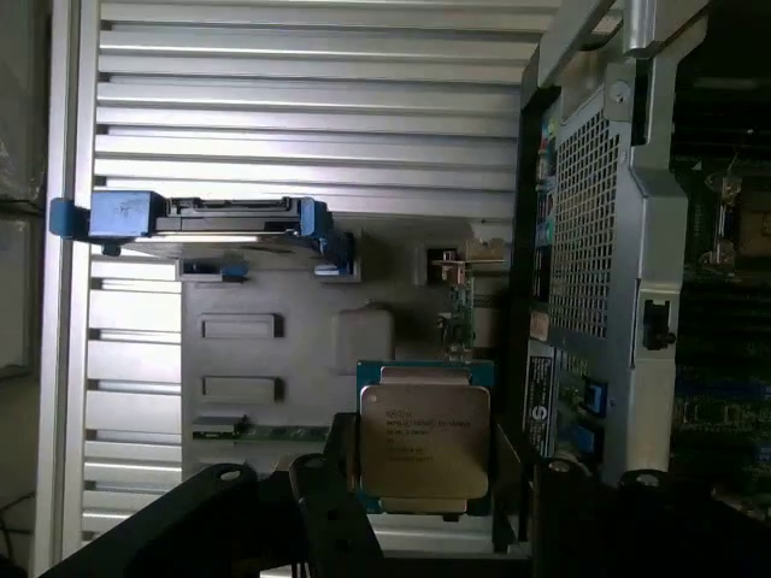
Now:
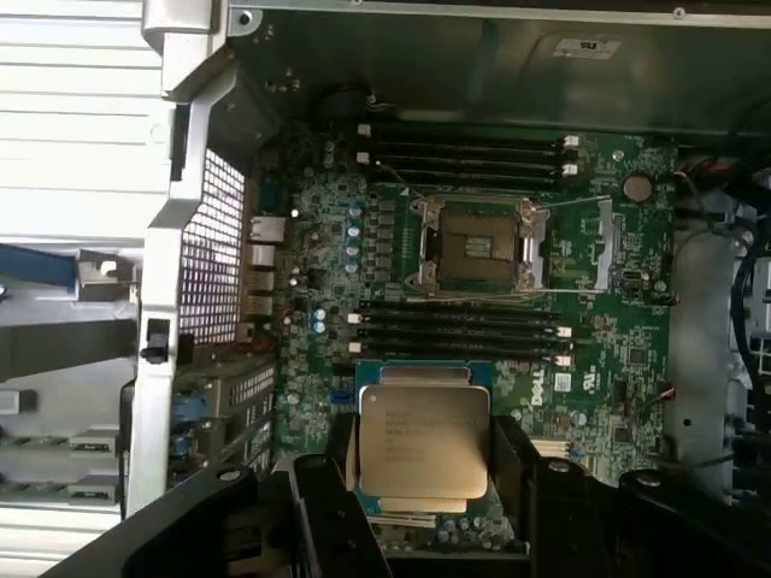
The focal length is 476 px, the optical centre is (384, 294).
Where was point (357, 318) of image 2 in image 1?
hidden
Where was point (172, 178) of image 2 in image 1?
[633, 143]
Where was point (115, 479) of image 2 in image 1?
hidden
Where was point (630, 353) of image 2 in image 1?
out of view
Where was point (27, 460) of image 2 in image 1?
[281, 452]
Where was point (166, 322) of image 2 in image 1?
[664, 304]
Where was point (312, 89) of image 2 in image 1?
hidden
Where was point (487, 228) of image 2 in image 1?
out of view
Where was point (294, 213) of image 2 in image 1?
hidden
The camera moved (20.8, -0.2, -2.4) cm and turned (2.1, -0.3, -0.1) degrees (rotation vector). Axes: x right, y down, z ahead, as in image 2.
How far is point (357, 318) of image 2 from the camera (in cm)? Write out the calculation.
Match in image 1: hidden, so can't triangulate
Estimated depth ≈ 33.8 cm
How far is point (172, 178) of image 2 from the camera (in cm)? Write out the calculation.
Match in image 1: (633, 143)
Lens distortion: small
With the camera's turn undone = (633, 143) rotated by (-2.1, 0.3, 0.1) degrees = (634, 162)
Parallax in x = 634 − 172 = 462 px
Pixels from centre = 634 − 384 = 250 px
Depth = (focal length × move right − pixels from centre × move ahead) ÷ parallax = (476 × 20.8 − 250 × (-2.4)) ÷ 462 = (9900.8 − (-600)) ÷ 462 = 10500.8 ÷ 462 = 22.7 cm
